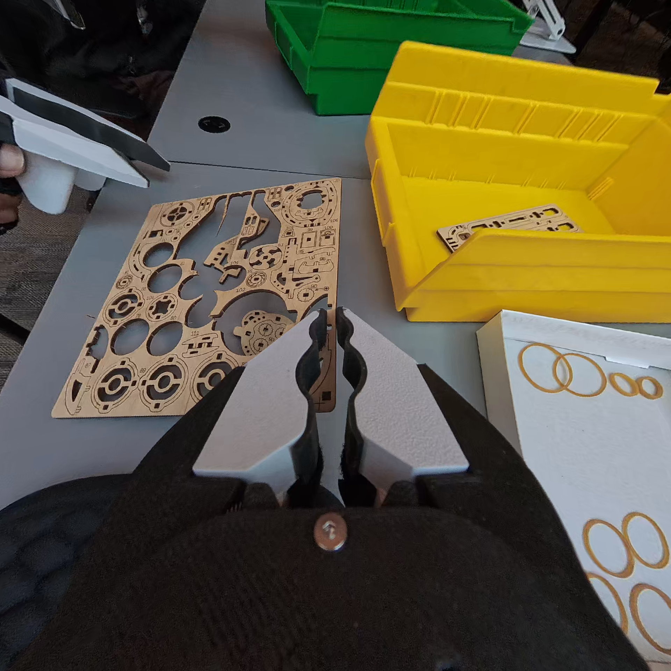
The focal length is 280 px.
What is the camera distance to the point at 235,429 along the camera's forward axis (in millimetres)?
73

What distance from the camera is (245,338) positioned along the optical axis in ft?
0.62

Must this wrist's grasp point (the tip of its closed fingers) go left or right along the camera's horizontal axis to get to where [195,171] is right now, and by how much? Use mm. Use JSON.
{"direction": "left", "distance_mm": 134}

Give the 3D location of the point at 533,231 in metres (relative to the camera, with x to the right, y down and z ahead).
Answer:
(0.094, -0.049, 0.134)

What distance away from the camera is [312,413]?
7.9cm

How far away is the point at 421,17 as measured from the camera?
310mm

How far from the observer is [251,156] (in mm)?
312

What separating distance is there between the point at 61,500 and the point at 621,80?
50.0 cm

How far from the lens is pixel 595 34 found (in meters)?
2.82

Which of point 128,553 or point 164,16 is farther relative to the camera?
point 164,16

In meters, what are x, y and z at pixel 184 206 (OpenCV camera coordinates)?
(-0.127, -0.109, 0.237)

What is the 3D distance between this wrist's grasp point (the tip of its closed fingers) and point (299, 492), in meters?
0.10

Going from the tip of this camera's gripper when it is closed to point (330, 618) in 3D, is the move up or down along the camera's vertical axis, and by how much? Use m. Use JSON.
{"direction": "down", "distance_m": 0.054}

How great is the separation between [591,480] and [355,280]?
8.41 inches

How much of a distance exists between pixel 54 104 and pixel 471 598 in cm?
34.5

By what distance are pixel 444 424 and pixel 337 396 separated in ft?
0.39

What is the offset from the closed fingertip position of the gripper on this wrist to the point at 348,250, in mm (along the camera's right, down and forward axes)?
(14, -63, 100)

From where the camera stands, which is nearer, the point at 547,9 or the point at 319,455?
the point at 319,455

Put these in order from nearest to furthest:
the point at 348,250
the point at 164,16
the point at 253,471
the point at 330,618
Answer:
the point at 330,618 < the point at 253,471 < the point at 348,250 < the point at 164,16

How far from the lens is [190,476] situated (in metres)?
0.06

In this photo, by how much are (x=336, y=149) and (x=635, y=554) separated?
43.2 cm

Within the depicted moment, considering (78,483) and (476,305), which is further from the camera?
(476,305)

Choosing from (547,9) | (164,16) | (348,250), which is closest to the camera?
(348,250)

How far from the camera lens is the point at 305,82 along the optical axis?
1.087 ft

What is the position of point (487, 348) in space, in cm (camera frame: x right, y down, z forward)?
(11.2, 1.0, 20.7)

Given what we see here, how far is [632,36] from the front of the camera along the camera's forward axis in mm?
2900
